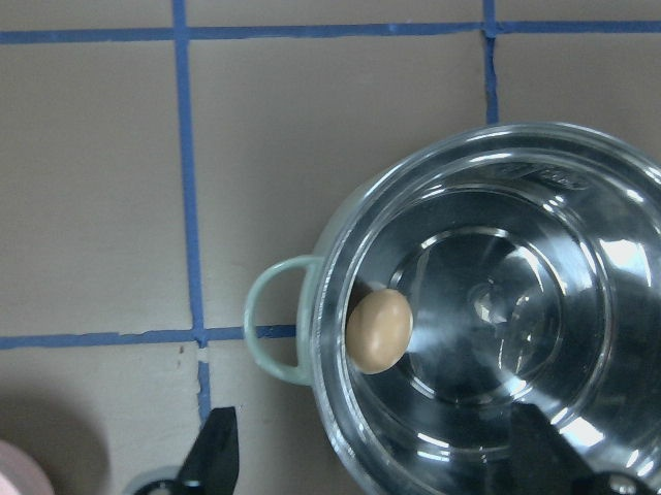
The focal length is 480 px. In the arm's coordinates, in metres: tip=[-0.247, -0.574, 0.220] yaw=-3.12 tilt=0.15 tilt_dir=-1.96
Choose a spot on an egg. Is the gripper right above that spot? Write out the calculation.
Egg: at (379, 325)
Spot straight below the gripper: (346, 360)
Gap right in the picture ≈ 0.025 m
Gap up in the picture ≈ 0.011 m
Picture right, in the arm's axes = (cos(yaw), sin(yaw)) = (cos(-3.12), sin(-3.12)) = (-1.000, -0.022)
Picture up, in the arm's axes = (-sin(yaw), cos(yaw)) = (0.022, -1.000)
Move = gap right × picture right + gap up × picture up = 0.025 × (-1.000, -0.022) + 0.011 × (0.022, -1.000) = (-0.025, -0.012) m
Goal = tip + move = (-0.247, -0.574) + (-0.025, -0.012) = (-0.272, -0.586) m
Distance to move = √((-0.025)² + (-0.012)²) = 0.028 m
Lined up (within 0.02 m)? 0.028 ≥ 0.02, so no
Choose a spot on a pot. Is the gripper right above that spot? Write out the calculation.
Pot: at (514, 232)
Spot straight below the gripper: (346, 360)
Gap right in the picture ≈ 0.133 m
Gap up in the picture ≈ 0.072 m
Picture right, in the arm's axes = (cos(yaw), sin(yaw)) = (cos(-3.12), sin(-3.12)) = (-1.000, -0.022)
Picture up, in the arm's axes = (-sin(yaw), cos(yaw)) = (0.022, -1.000)
Move = gap right × picture right + gap up × picture up = 0.133 × (-1.000, -0.022) + 0.072 × (0.022, -1.000) = (-0.131, -0.075) m
Goal = tip + move = (-0.247, -0.574) + (-0.131, -0.075) = (-0.378, -0.649) m
Distance to move = √((-0.131)² + (-0.075)²) = 0.151 m
Lined up (within 0.02 m)? 0.151 ≥ 0.02, so no
